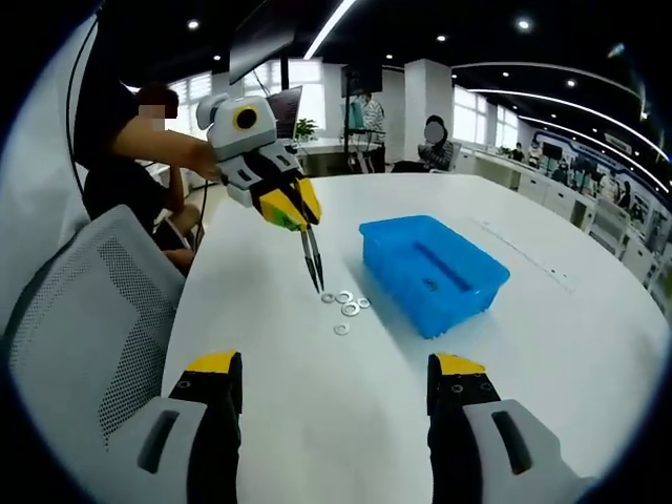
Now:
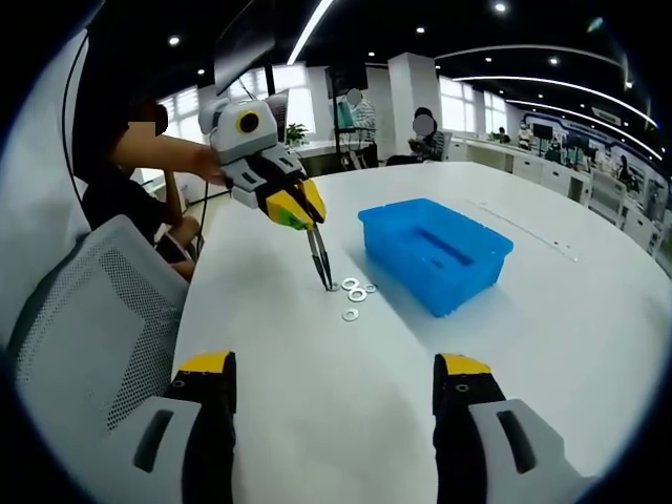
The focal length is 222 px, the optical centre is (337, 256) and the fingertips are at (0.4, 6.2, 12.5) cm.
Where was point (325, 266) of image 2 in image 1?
[317, 267]
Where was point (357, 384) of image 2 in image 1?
[344, 398]
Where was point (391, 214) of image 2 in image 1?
[392, 229]
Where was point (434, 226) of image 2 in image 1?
[434, 244]
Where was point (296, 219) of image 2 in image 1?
[290, 220]
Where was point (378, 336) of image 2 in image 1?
[367, 353]
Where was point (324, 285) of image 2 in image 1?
[319, 295]
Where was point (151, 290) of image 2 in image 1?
[148, 282]
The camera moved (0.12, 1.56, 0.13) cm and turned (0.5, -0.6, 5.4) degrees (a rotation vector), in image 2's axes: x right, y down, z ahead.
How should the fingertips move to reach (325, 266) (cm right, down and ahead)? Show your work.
In image 1: (317, 267)
Lens distortion: small
Without the rotation = (317, 267) rotated by (-0.5, 0.6, -5.4) degrees = (321, 271)
Shift in y = 271 - 266 = 5 px, too small to triangulate
Depth by eye ≈ 22.7 cm
Right of the camera = (x - centre x) × depth / focal length = (325 - 337) × 22.7 / 222 = -1.2 cm
Down from the camera = (y - centre y) × depth / focal length = (266 - 256) × 22.7 / 222 = 1.0 cm
From the fingertips = (right, down, depth) - fingertips = (-1.2, 1.0, 22.7) - (0.4, 6.2, 12.5) = (-1.6, -5.2, 10.2) cm
Would closing now pinch that exact spot? no
